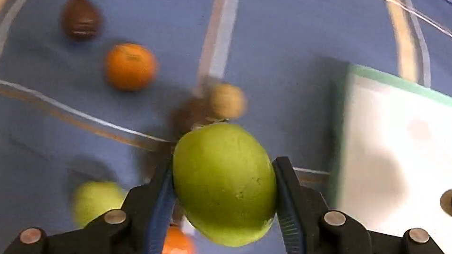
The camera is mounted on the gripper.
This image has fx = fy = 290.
Query: If someone behind the camera can't find the dark brown fruit at pixel 81,18, should I say check to the right or left of the large green fruit at pixel 224,186?
Result: Left.
Query: Which direction, right or left, should a viewer glance to move from the tan round fruit at pixel 227,101 over to the dark brown fruit at pixel 81,18 in this picture?
Result: Left.
Query: Dragging both straight at the camera, does the tan round fruit at pixel 227,101 reach it before the large green fruit at pixel 224,186?
Result: No.
Query: Zoomed in at the bottom of this image and scrolling up, which of the tan round fruit at pixel 227,101 or the dark brown fruit at pixel 81,18 comes into view first?
Result: The tan round fruit.
Query: Using top-left origin pixel coordinates, which of the dark brown fruit at pixel 81,18 or the tan round fruit at pixel 227,101 has the minimum vertical coordinate?
Result: The dark brown fruit.
